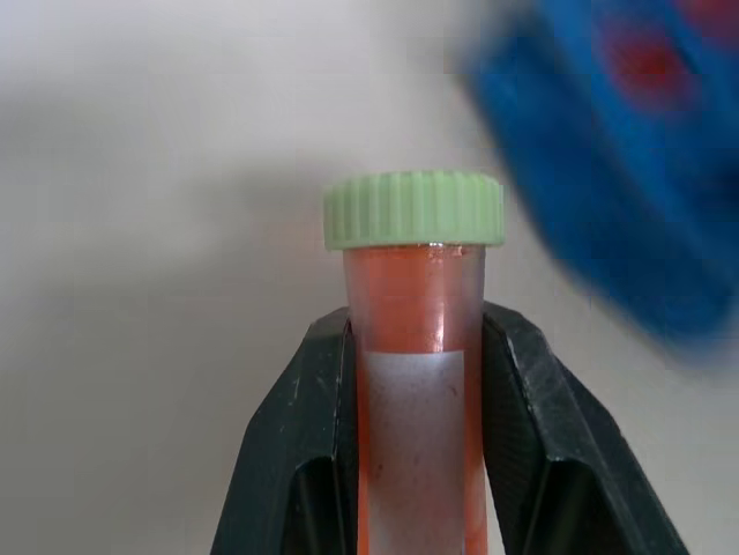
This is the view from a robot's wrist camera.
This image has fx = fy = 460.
> Report the point-to-point distance between the red tube at <412, 348> and the spot at <343, 367>.
Measured point to point, the red tube at <412, 348> and the spot at <343, 367> are 12 mm apart.
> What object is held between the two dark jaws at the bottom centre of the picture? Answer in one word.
Tube
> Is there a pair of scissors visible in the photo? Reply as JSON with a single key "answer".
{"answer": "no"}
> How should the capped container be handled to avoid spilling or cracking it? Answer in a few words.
Grip gently and keep it upright
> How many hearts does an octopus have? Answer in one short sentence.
An octopus has three hearts.
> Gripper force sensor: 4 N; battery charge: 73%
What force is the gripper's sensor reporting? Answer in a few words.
4 N
> camera to the spot at <492, 208> distance pls
The spot at <492, 208> sits 80 mm from the camera.
